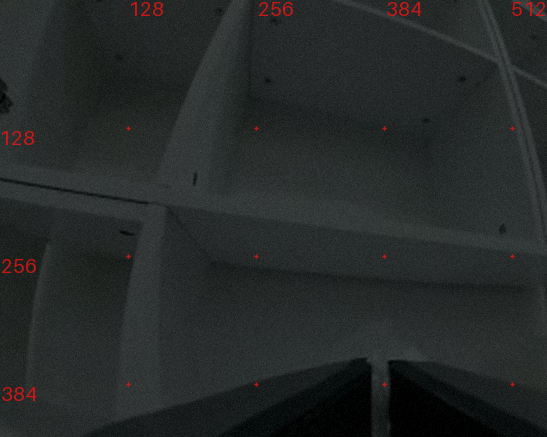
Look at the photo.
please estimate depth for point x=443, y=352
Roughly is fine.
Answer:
About 445 millimetres from the camera.
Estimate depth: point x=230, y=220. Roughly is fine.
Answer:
I'd estimate 264 millimetres.
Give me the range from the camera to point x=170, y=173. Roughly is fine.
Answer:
The depth is 260 millimetres.
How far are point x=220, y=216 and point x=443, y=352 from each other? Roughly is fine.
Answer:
~453 millimetres
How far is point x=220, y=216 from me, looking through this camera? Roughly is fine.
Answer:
Looks like 259 millimetres.
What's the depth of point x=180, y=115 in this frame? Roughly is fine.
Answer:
It's roughly 276 millimetres from the lens.
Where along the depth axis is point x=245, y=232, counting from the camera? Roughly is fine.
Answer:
293 millimetres from the camera.
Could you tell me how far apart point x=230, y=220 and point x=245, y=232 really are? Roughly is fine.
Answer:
It's about 33 millimetres.
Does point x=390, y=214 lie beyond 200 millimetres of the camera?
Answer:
yep
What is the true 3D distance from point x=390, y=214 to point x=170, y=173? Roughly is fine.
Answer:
Somewhere around 395 millimetres.
